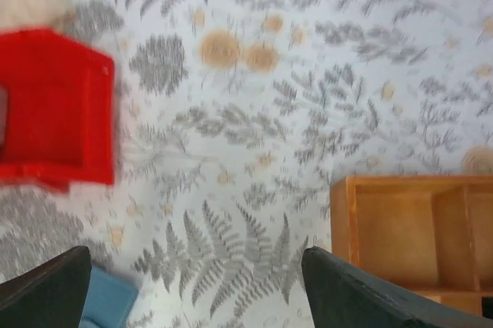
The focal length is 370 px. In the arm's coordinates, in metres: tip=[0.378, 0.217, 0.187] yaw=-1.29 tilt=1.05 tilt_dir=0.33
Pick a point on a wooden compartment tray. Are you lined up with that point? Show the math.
Wooden compartment tray: at (453, 235)
Where the gripper would land if lowered straight down: (215, 266)
Gap right in the image ≈ 0.189 m
Gap up in the image ≈ 0.021 m
Image right, in the arm's axes = (cos(yaw), sin(yaw)) = (cos(-1.29), sin(-1.29)) = (0.277, -0.961)
Image up, in the arm's axes = (-sin(yaw), cos(yaw)) = (0.961, 0.277)
Move = gap right · image right + gap up · image up = 0.189 · (0.277, -0.961) + 0.021 · (0.961, 0.277) = (0.073, -0.176) m
Goal = tip + move = (0.378, 0.217) + (0.073, -0.176) = (0.451, 0.041) m
Length of the move = √(0.073² + (-0.176)²) = 0.191 m
Lined up (within 0.02 m)? 0.191 ≥ 0.02, so no
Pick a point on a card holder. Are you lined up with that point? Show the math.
Card holder: at (112, 292)
Where the gripper would land if lowered straight down: (215, 266)
Gap right in the image ≈ -0.086 m
Gap up in the image ≈ -0.022 m
Image right, in the arm's axes = (cos(yaw), sin(yaw)) = (cos(-1.29), sin(-1.29)) = (0.277, -0.961)
Image up, in the arm's axes = (-sin(yaw), cos(yaw)) = (0.961, 0.277)
Move = gap right · image right + gap up · image up = -0.086 · (0.277, -0.961) + (-0.022) · (0.961, 0.277) = (-0.045, 0.077) m
Goal = tip + move = (0.378, 0.217) + (-0.045, 0.077) = (0.333, 0.294) m
Length of the move = √((-0.045)² + 0.077²) = 0.089 m
Lined up (within 0.02 m)? 0.089 ≥ 0.02, so no
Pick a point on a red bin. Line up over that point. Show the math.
Red bin: at (53, 73)
Where the gripper would land if lowered straight down: (215, 266)
Gap right in the image ≈ -0.144 m
Gap up in the image ≈ 0.175 m
Image right, in the arm's axes = (cos(yaw), sin(yaw)) = (cos(-1.29), sin(-1.29)) = (0.277, -0.961)
Image up, in the arm's axes = (-sin(yaw), cos(yaw)) = (0.961, 0.277)
Move = gap right · image right + gap up · image up = -0.144 · (0.277, -0.961) + 0.175 · (0.961, 0.277) = (0.128, 0.187) m
Goal = tip + move = (0.378, 0.217) + (0.128, 0.187) = (0.506, 0.404) m
Length of the move = √(0.128² + 0.187²) = 0.227 m
Lined up before moving (within 0.02 m)? 0.227 ≥ 0.02, so no
